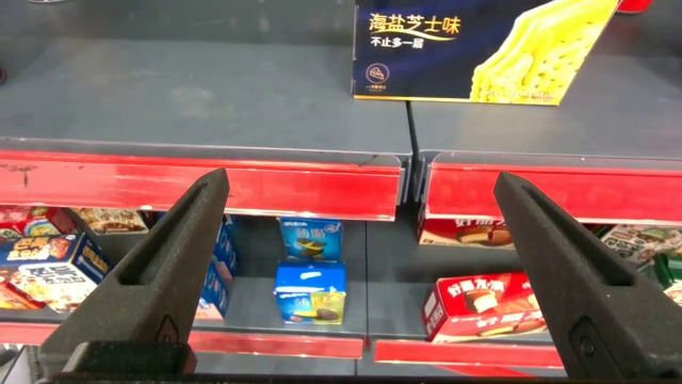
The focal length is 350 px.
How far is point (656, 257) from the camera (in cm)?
47.8
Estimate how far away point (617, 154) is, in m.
0.234
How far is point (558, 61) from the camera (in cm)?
23.9
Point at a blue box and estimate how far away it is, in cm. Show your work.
Position in the image: (311, 282)
Opposite edges: (275, 292), (345, 293)
Apparent size = √((345 - 275)² + (293 - 292)²) = 70 px
Actual size ≈ 9.6 cm
Distance from the camera = focal length × actual size / apparent size = 350 × 9.6 / 70 = 48.0 cm
